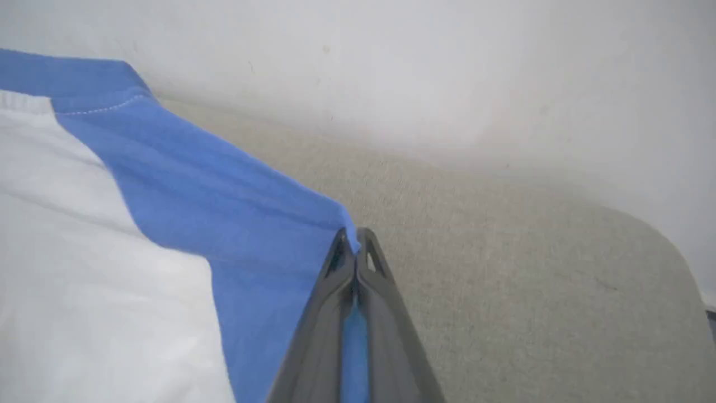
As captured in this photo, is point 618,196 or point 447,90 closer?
point 447,90

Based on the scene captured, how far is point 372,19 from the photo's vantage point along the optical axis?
0.927 feet

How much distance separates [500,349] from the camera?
0.713 ft

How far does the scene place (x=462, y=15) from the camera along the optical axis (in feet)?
0.84

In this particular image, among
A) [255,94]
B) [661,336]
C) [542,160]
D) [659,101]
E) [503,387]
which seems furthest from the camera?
[255,94]

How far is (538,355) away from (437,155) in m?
0.28

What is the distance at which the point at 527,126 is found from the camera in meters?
0.33

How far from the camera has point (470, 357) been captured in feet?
0.70

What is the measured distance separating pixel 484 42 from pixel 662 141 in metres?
0.24

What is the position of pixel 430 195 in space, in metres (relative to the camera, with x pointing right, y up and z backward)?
(0.083, 0.005, -0.309)

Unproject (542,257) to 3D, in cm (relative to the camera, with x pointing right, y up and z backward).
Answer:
(18.3, -5.6, -26.9)

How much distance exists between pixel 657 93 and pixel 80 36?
0.77 m

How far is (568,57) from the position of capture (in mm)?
256

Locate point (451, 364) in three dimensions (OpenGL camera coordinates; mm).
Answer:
(72, -126, -209)

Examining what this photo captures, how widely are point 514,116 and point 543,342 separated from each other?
24.3cm

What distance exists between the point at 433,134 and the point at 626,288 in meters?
0.27

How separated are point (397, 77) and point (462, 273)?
0.23m

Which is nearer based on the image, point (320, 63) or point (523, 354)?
point (523, 354)

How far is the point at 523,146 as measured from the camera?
0.36 meters

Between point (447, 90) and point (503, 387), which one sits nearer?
point (503, 387)

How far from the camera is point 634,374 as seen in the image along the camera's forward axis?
0.21 meters

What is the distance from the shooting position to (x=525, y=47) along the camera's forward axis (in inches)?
10.23

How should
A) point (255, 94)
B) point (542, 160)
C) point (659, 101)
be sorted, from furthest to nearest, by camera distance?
1. point (255, 94)
2. point (542, 160)
3. point (659, 101)
